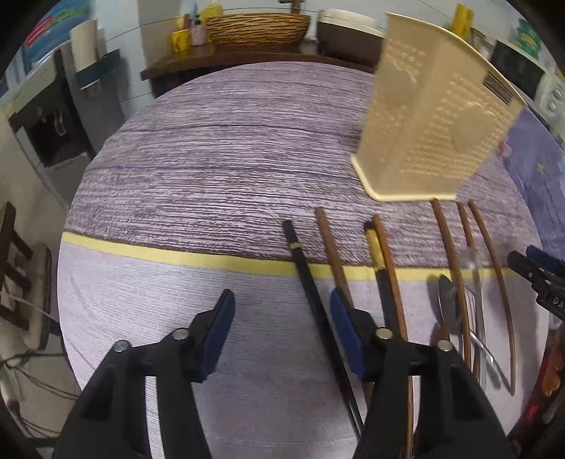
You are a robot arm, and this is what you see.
How far away from the viewer does the point at (176,216) sit? Reply in plain English.
Answer: 15.7 cm.
what is distance between the point at (248,110) and the point at (341,190)
Reply in plain English.
Answer: About 16.9 cm apart.
If I'm looking through this camera, how far away is the point at (248,110)? Reply in plain English.
Answer: About 24.5 cm.
How far apart, point to point, are the point at (297,257) and the point at (120,244)? Reply in plain English.
Answer: I get 14.2 cm.
Estimate the extra distance from the camera to the point at (444,218) compared with the point at (120,244). Reply in plain English.
Answer: Around 3.1 cm, I think.
Any idea how far the point at (349,252) is from the point at (444,218)? Reply in plain English.
Answer: Roughly 11.8 cm.
Please report the distance between the lens and the point at (341,190). Reply in plain English.
Answer: It's 18.2 cm away.
